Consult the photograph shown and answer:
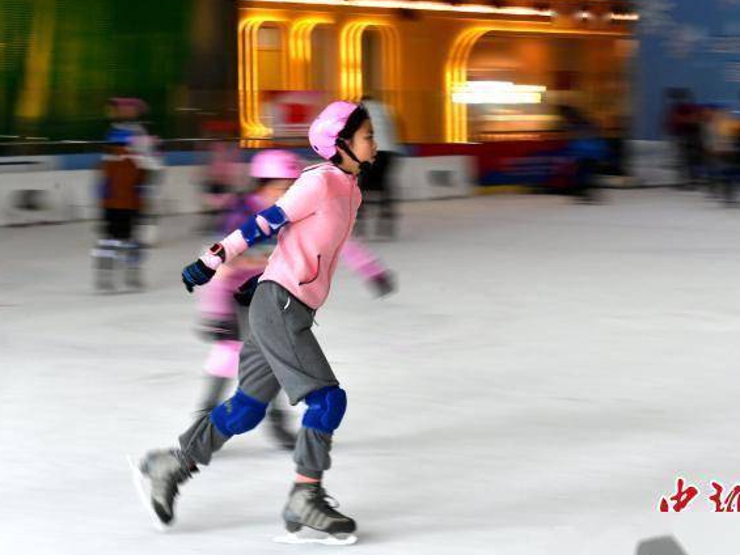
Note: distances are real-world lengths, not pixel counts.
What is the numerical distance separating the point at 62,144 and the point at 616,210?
8.39 metres

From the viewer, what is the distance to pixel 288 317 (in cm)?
507

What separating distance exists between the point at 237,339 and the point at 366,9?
948 inches

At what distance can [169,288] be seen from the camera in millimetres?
12730

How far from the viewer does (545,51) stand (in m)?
32.7

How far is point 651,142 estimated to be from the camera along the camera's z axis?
28159 mm

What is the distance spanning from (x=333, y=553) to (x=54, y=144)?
1761 cm

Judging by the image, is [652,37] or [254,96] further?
[652,37]

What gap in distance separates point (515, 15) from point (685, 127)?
25.9 feet

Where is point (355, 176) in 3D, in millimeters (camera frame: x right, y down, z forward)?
(-52, -369, 5235)

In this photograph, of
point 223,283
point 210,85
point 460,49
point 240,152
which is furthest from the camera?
point 460,49

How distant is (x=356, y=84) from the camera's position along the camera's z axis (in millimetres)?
29602

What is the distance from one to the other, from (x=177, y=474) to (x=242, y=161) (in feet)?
53.0

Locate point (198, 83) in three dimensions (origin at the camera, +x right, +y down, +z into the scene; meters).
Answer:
(-3.06, -3.47, 25.66)

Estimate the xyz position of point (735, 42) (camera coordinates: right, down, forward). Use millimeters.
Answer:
(7299, -4696, 28762)

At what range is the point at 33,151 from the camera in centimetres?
2141

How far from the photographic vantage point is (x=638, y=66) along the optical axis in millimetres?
28866

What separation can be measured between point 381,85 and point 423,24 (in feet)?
5.44

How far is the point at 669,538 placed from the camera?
4645 millimetres

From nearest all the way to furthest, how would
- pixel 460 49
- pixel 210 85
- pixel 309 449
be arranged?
pixel 309 449
pixel 210 85
pixel 460 49

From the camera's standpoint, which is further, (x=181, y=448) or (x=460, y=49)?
(x=460, y=49)

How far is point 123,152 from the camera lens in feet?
39.7

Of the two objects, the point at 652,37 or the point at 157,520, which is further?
the point at 652,37
